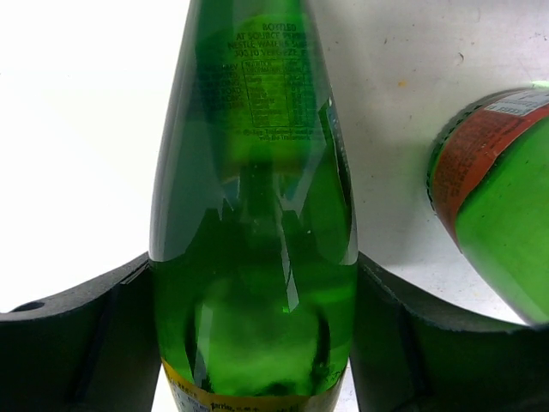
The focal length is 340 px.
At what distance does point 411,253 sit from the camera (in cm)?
15.8

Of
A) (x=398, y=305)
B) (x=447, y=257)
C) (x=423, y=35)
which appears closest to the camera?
(x=398, y=305)

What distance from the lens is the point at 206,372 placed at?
0.087 meters

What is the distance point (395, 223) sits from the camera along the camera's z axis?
15.1cm

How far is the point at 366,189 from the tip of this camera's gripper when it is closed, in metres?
0.053

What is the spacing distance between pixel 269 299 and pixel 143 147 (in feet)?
0.274

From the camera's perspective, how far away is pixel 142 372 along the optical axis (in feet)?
0.343

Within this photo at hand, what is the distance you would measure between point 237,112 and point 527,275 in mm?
83

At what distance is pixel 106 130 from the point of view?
128 millimetres

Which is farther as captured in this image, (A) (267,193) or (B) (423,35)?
(B) (423,35)

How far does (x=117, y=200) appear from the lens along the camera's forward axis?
14.2cm

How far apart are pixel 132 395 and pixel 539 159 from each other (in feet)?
0.421

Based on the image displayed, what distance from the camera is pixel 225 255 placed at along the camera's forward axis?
0.271 feet

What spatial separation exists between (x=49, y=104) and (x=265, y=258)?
10.4 centimetres

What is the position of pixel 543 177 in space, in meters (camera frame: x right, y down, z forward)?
(0.066, -0.008, 0.081)

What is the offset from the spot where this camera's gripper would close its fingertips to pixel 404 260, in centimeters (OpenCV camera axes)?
(6.9, 0.7, 1.1)

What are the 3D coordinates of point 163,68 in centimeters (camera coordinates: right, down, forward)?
(-3.9, -5.0, 11.9)

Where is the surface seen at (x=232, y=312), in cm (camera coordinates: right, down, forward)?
(-1.0, 2.6, 8.4)

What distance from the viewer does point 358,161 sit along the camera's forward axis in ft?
0.449

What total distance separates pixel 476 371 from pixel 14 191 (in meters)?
0.168

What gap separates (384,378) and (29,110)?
0.490 ft

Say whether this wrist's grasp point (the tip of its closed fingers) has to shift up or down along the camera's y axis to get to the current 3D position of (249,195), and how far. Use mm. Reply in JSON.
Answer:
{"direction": "up", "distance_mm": 21}

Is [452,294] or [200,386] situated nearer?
[200,386]

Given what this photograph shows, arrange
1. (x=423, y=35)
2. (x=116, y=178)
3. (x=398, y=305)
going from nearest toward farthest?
1. (x=398, y=305)
2. (x=423, y=35)
3. (x=116, y=178)

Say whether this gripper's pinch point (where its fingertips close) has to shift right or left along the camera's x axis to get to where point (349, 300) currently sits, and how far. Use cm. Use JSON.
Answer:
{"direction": "right", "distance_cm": 2.8}

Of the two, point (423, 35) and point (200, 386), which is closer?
point (200, 386)

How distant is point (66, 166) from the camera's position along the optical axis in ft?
0.441
